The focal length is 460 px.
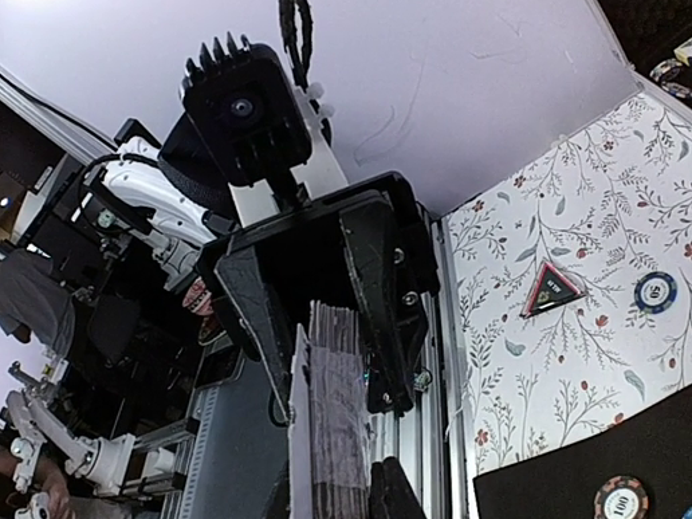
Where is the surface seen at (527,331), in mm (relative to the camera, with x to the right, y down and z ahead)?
(174, 70, 413)

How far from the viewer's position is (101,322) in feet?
7.204

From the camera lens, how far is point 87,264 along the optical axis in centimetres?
332.2

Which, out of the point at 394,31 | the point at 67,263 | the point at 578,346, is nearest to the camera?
the point at 578,346

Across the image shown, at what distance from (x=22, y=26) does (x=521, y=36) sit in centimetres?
68.1

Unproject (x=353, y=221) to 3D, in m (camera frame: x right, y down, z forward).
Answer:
(0.003, -0.014, 0.174)

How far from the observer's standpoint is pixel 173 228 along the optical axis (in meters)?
0.478

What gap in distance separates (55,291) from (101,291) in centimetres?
63.6

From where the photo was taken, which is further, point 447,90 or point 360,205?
point 447,90

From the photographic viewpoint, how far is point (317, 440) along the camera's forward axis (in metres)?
0.084

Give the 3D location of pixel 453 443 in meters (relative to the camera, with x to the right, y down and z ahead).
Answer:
(0.102, 0.174, 0.401)

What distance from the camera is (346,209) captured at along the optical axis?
7.11 inches

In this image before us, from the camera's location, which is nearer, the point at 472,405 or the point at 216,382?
the point at 472,405

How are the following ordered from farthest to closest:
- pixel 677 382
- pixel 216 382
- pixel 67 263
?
1. pixel 67 263
2. pixel 216 382
3. pixel 677 382

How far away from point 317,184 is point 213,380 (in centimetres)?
66.5

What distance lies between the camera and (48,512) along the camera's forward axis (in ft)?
2.349

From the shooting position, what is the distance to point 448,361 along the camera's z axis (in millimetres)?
465

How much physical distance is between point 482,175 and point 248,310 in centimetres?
54.2

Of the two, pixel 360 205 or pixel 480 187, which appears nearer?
pixel 360 205

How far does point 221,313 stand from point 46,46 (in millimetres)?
571

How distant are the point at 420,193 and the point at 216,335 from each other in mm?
487

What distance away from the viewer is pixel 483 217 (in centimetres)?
54.9

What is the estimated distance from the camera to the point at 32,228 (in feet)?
10.954
